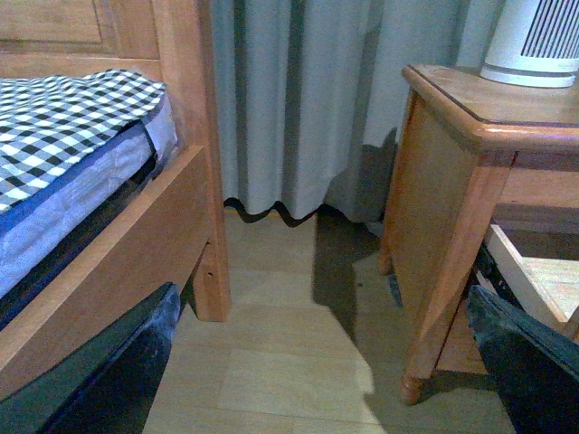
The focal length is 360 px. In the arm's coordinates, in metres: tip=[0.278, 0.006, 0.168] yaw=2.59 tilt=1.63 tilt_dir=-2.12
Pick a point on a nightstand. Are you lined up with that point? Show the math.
Nightstand: at (443, 181)
Where the gripper would land if it went straight down: below the picture
Gap right in the picture ≈ 0.197 m
Gap up in the picture ≈ 0.361 m
Picture right, in the arm's axes = (cos(yaw), sin(yaw)) = (cos(2.59), sin(2.59)) = (-0.852, 0.524)
Picture up, in the arm's axes = (-sin(yaw), cos(yaw)) = (-0.524, -0.852)
Move = gap right × picture right + gap up × picture up = 0.197 × (-0.852, 0.524) + 0.361 × (-0.524, -0.852) = (-0.357, -0.204) m
Goal = tip + move = (0.278, 0.006) + (-0.357, -0.204) = (-0.079, -0.198) m
Distance to move = √((-0.357)² + (-0.204)²) = 0.411 m
Lined up (within 0.02 m)? 0.411 ≥ 0.02, so no
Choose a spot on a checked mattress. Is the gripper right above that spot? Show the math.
Checked mattress: at (63, 118)
Where the gripper would land if it went straight down: below the picture
Gap right in the picture ≈ -0.216 m
Gap up in the picture ≈ 0.259 m
Picture right, in the arm's axes = (cos(yaw), sin(yaw)) = (cos(2.59), sin(2.59)) = (-0.852, 0.524)
Picture up, in the arm's axes = (-sin(yaw), cos(yaw)) = (-0.524, -0.852)
Move = gap right × picture right + gap up × picture up = -0.216 × (-0.852, 0.524) + 0.259 × (-0.524, -0.852) = (0.048, -0.334) m
Goal = tip + move = (0.278, 0.006) + (0.048, -0.334) = (0.326, -0.328) m
Distance to move = √(0.048² + (-0.334)²) = 0.337 m
Lined up (within 0.02 m)? 0.337 ≥ 0.02, so no
